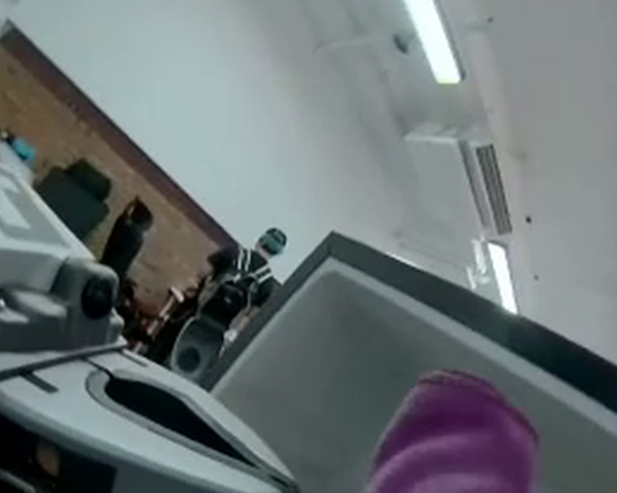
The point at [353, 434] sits 35.7 cm from the camera.
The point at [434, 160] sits 315.4 cm from the camera.
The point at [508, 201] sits 294.0 cm from the camera.
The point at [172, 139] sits 307.3 cm from the camera.
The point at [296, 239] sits 377.4 cm from the camera.
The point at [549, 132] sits 263.3 cm from the camera.
